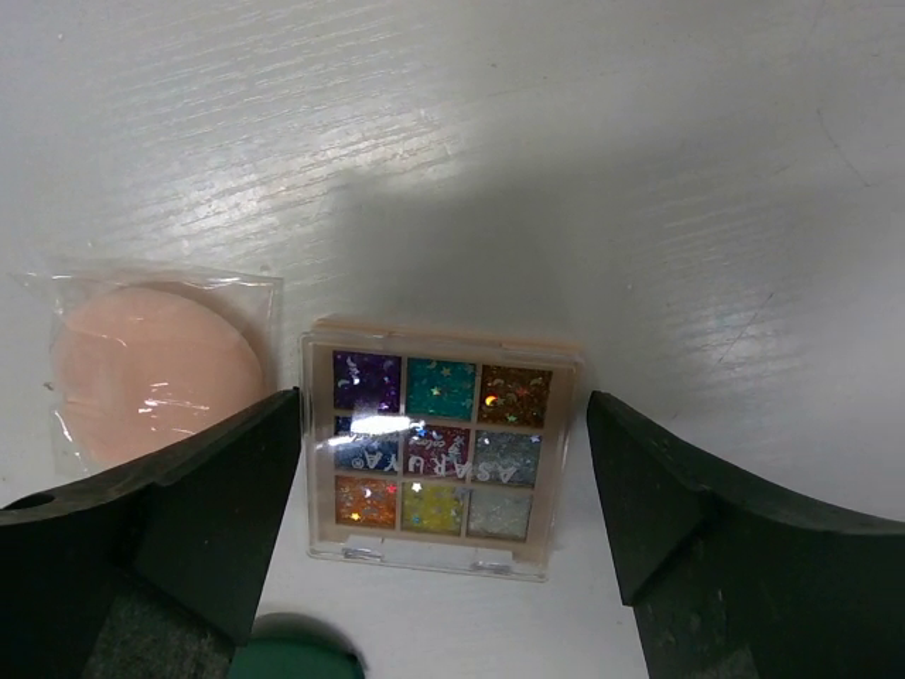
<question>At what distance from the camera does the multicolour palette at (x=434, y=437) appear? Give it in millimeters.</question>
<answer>Approx. 149 mm.</answer>
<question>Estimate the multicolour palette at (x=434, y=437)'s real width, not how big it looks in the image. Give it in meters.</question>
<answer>Approx. 0.071 m.</answer>
